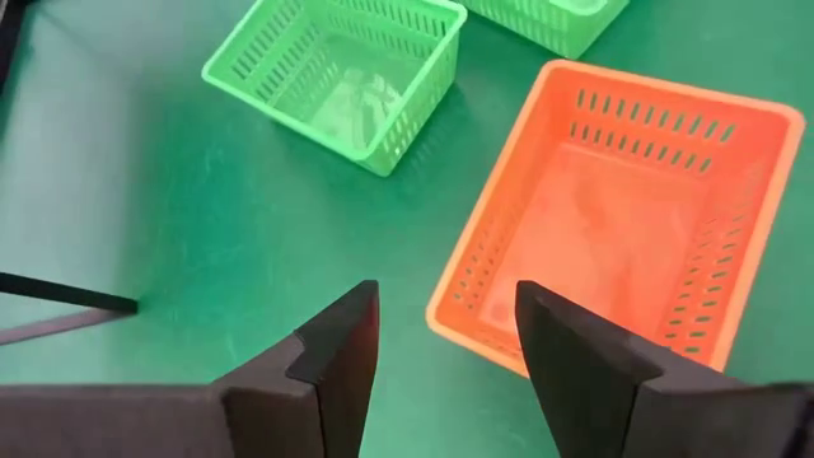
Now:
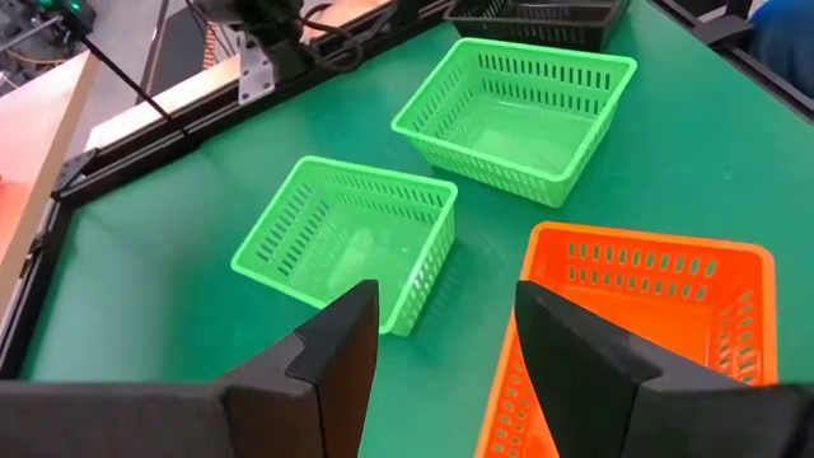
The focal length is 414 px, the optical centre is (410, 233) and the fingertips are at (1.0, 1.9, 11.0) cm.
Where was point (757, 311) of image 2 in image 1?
[760, 191]
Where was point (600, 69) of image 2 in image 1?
out of view
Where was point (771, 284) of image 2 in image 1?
[789, 157]
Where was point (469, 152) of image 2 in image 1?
out of view
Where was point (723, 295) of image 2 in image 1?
[728, 169]
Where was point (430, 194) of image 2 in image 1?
[434, 19]
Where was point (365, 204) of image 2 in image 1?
[360, 31]
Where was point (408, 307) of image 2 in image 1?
[391, 141]
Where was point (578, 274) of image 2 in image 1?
[580, 131]
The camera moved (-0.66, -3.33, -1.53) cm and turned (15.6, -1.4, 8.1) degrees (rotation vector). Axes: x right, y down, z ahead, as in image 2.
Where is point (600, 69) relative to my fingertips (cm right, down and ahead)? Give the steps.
Same point in image 1: out of view, so can't triangulate
Depth ≈ 30.0 cm
Right of the camera ≈ 14.0 cm
Down from the camera ≈ -12.0 cm
Offset = (right, down, depth) − fingertips = (14.0, -12.0, 30.0) − (1.0, 1.9, 11.0) = (13.0, -13.9, 19.0) cm
If I closed now, would that point be between the fingertips? no
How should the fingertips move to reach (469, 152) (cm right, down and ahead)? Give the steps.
Same point in image 1: out of view, so can't triangulate
Depth ≈ 29.3 cm
Right of the camera = (x − centre x) × depth / focal length = (469 − 410) × 29.3 / 414 = 4.2 cm
Down from the camera = (y − centre y) × depth / focal length = (152 − 233) × 29.3 / 414 = -5.7 cm
Offset = (right, down, depth) − fingertips = (4.2, -5.7, 29.3) − (1.0, 1.9, 11.0) = (3.2, -7.6, 18.3) cm
If I closed now, would that point be between the fingertips? no
